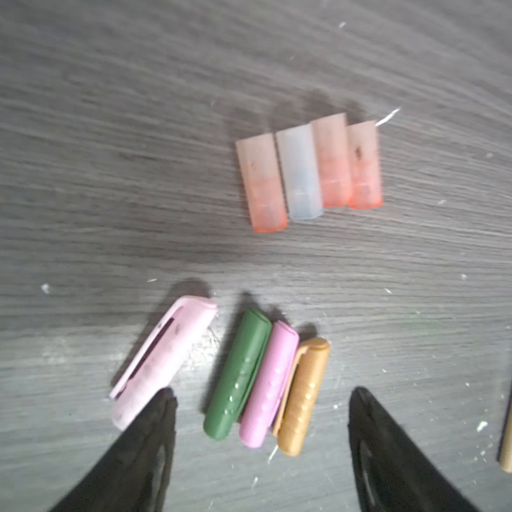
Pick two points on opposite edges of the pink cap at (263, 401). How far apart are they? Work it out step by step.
True size: about 5.9 cm
Opposite edges: (248, 446), (289, 326)
Apparent size = sqrt((289 - 248)^2 + (446 - 326)^2) = 127 px
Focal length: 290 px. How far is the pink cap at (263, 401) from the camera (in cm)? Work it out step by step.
Depth = focal length * true size / apparent size = 290 * 5.9 / 127 = 13.5 cm
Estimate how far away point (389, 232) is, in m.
0.158
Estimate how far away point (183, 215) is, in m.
0.119
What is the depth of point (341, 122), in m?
0.121
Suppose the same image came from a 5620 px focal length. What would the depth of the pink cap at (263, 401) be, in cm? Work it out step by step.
Depth = focal length * true size / apparent size = 5620 * 5.9 / 127 = 261.1 cm
